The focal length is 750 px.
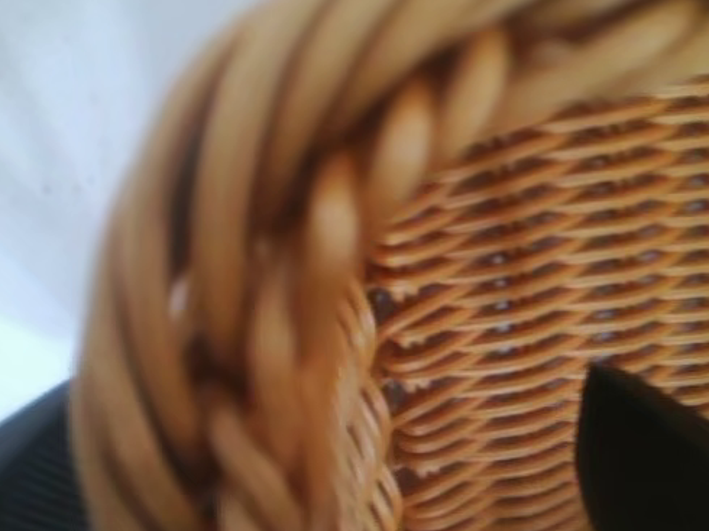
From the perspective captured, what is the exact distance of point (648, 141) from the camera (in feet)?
0.46

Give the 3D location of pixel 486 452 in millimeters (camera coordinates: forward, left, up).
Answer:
(158, -28, -39)

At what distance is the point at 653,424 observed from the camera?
0.10 meters

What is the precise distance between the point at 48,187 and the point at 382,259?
6.2 centimetres

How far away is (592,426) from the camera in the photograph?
0.12 meters

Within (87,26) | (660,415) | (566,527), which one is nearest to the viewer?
(660,415)

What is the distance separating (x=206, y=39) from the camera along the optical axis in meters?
0.14

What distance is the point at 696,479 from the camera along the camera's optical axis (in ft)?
0.29

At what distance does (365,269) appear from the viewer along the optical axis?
0.448ft

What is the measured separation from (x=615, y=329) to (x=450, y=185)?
0.05m

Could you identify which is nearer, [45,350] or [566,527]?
[45,350]

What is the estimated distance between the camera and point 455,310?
0.14 meters

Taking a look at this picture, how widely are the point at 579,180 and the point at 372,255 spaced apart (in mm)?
42

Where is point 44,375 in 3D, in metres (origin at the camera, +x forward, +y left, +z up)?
(0.149, 0.061, -0.022)

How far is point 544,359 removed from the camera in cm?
15.2

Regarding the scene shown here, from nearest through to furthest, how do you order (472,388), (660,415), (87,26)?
(660,415) < (87,26) < (472,388)

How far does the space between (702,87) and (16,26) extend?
0.12 meters

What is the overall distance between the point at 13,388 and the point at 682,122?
0.14 meters

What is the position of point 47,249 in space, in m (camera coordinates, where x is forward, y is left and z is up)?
(0.141, 0.057, 0.003)

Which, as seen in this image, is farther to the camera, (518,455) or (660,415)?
(518,455)

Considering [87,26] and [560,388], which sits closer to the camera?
[87,26]

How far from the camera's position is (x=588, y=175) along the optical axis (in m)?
0.14

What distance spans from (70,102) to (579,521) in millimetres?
140
